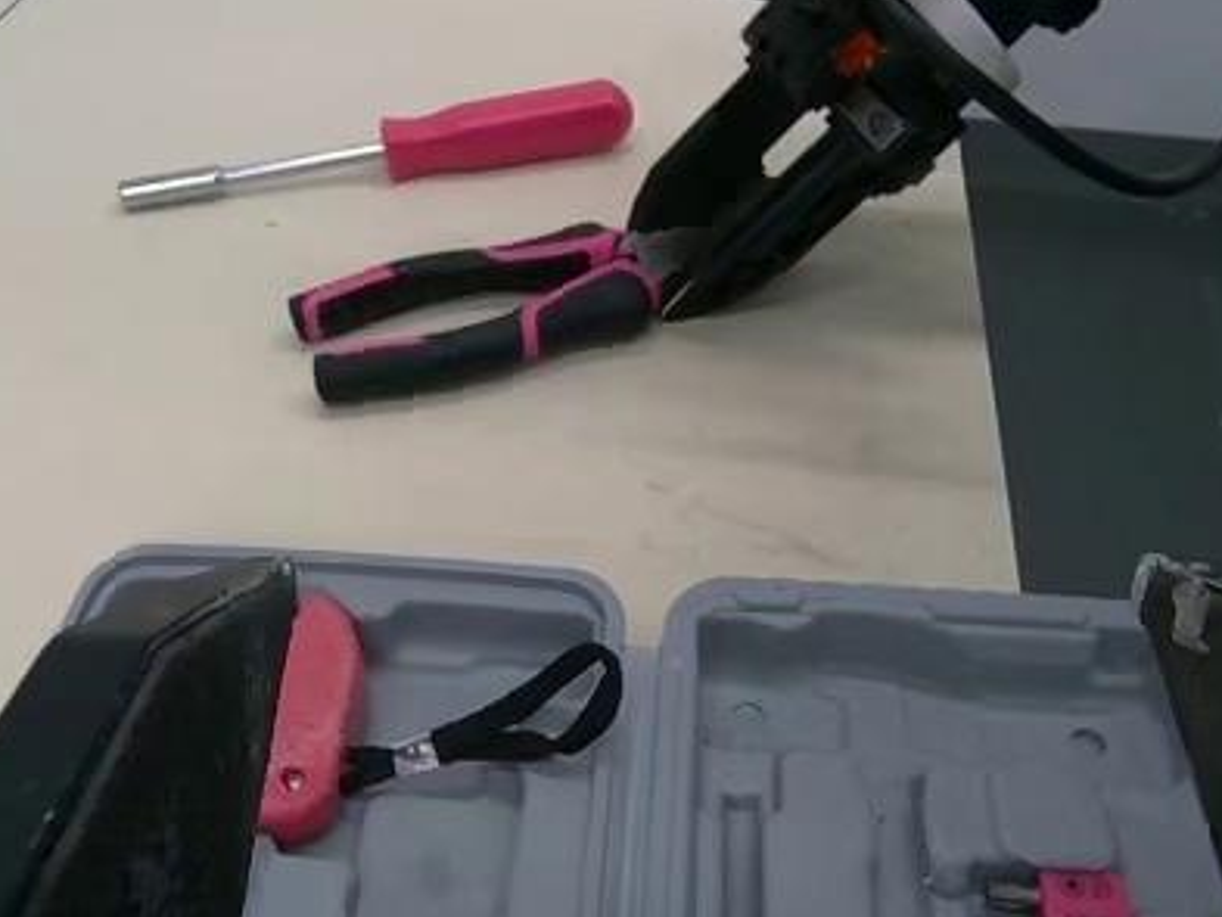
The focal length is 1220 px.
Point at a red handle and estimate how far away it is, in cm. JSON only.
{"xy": [589, 116], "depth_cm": 41.9}
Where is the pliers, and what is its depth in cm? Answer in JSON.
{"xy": [595, 290], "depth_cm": 34.7}
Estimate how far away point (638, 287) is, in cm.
35.0
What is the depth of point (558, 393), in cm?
34.1
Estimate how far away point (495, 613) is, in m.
0.264
